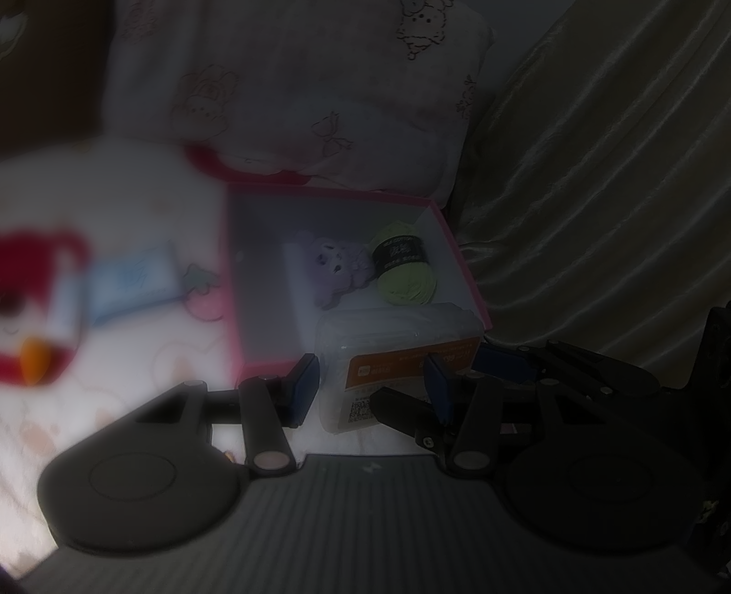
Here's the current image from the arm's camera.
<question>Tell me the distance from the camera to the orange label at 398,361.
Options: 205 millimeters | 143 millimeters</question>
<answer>143 millimeters</answer>
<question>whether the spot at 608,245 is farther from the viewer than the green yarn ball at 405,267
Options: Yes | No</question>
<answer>Yes</answer>
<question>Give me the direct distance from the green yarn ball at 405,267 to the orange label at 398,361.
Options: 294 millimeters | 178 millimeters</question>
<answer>294 millimeters</answer>
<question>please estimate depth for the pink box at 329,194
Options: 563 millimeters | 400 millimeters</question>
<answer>400 millimeters</answer>
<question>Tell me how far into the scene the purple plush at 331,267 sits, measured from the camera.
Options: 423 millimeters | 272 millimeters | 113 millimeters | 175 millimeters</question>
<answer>423 millimeters</answer>
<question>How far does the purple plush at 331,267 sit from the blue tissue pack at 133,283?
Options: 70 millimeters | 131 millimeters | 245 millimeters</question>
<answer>245 millimeters</answer>
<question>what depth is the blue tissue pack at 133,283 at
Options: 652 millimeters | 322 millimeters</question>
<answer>322 millimeters</answer>
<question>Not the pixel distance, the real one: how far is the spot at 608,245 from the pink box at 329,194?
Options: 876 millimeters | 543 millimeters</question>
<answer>543 millimeters</answer>
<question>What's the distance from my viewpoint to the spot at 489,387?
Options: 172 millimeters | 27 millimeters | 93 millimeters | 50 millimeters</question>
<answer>93 millimeters</answer>
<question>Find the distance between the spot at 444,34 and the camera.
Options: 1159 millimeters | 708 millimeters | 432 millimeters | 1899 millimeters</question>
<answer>432 millimeters</answer>
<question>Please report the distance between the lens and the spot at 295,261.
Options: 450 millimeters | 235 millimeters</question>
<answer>450 millimeters</answer>
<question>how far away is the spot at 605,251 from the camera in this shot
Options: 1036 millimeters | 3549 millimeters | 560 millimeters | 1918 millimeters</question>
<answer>560 millimeters</answer>
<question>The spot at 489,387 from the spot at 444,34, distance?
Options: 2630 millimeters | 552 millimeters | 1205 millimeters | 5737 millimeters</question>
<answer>552 millimeters</answer>
